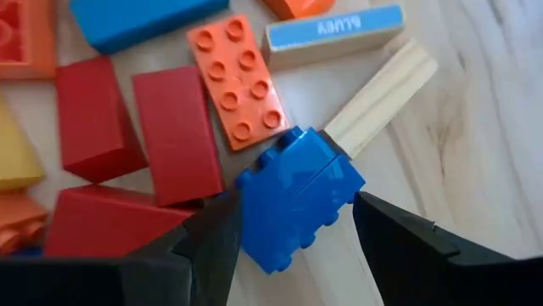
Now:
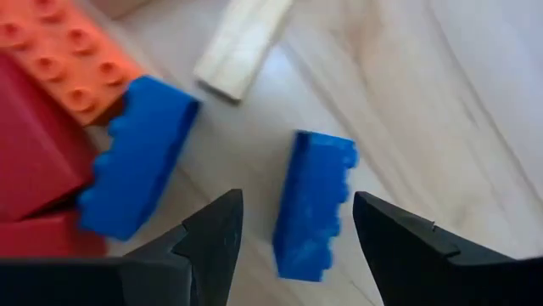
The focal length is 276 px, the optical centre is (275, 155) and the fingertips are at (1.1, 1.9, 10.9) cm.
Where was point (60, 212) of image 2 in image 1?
[194, 209]
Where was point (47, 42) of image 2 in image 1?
[237, 83]
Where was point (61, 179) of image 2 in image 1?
[211, 185]
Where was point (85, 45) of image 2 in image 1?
[263, 94]
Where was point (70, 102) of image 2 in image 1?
[233, 129]
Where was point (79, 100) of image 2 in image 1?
[240, 130]
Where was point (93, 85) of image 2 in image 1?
[255, 123]
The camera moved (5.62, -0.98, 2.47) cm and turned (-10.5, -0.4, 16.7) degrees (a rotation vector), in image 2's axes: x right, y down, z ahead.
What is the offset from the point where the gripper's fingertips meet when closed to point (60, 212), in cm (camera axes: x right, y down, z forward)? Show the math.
Match in image 1: (194, 209)
Lens distortion: small
Without the rotation = (194, 209) rotated by (10.5, 0.4, -16.7) degrees = (209, 178)
Disparity in x = 209 - 60 = 149 px
Pixels from centre = 209 - 275 = -66 px
Depth = (focal length × move right - pixels from centre × move ahead) / disparity = (276 × 5.62 - (-66) × 2.47) / 149 = (1551.12 - (-163.02)) / 149 = 1714.14 / 149 = 11.5 cm
Right of the camera = (x - centre x) × depth / focal length = (60 - 275) × 11.5 / 276 = -9.0 cm
Down from the camera = (y - centre y) × depth / focal length = (212 - 155) × 11.5 / 276 = 2.4 cm
From the fingertips = (right, down, depth) - fingertips = (-9.0, 2.4, 11.5) - (1.1, 1.9, 10.9) = (-10.1, 0.5, 0.6) cm
Between the fingers? no
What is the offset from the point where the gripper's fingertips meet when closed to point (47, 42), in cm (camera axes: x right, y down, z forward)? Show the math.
Match in image 1: (237, 83)
Lens distortion: small
Without the rotation = (237, 83) rotated by (10.5, 0.4, -16.7) degrees = (209, 42)
Disparity in x = 209 - 47 = 162 px
Pixels from centre = 209 - 275 = -66 px
Depth = (focal length × move right - pixels from centre × move ahead) / disparity = (276 × 5.62 - (-66) × 2.47) / 162 = (1551.12 - (-163.02)) / 162 = 1714.14 / 162 = 10.6 cm
Right of the camera ≈ -8.9 cm
Down from the camera ≈ -4.4 cm
From the fingertips = (right, down, depth) - fingertips = (-8.9, -4.4, 10.6) - (1.1, 1.9, 10.9) = (-10.0, -6.3, -0.3) cm
Between the fingers? no
